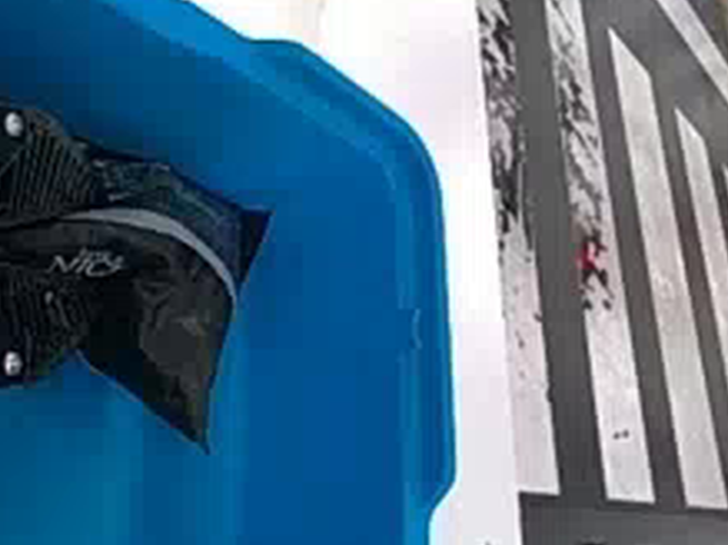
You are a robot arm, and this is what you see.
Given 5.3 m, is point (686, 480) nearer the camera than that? Yes.
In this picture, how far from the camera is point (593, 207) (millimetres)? 2625 mm.
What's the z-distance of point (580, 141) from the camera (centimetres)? 268.1 cm.
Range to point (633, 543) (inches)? 89.1 in.
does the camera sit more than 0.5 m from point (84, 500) No.
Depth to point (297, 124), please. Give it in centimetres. 21.8 cm.
